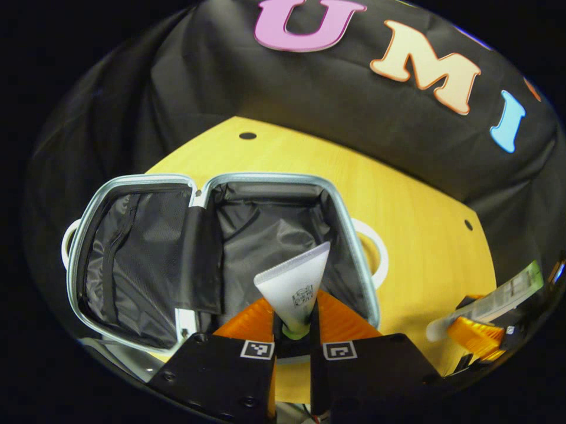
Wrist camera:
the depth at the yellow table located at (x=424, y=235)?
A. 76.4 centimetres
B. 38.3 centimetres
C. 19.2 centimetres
B.
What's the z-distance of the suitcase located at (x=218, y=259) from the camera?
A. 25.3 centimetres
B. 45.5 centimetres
A.
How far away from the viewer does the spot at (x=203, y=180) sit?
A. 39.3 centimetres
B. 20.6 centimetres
A.
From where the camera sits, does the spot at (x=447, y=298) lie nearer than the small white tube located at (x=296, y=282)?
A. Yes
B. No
B.
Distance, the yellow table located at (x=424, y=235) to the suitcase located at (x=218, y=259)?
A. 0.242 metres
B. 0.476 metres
B.
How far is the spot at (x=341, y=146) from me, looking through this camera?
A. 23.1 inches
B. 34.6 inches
A.
